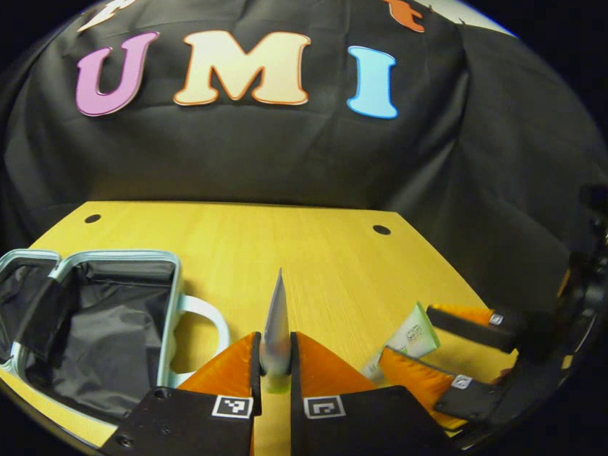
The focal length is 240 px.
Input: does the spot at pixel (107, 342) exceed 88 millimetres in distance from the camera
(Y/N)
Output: Y.
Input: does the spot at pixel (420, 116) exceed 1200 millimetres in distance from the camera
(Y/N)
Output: N.
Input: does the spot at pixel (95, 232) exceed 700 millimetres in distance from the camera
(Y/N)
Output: N.
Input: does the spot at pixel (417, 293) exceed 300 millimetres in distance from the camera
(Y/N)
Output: Y.
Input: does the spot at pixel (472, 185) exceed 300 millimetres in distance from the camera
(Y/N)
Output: Y.
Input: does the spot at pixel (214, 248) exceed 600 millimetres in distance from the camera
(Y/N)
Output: N.
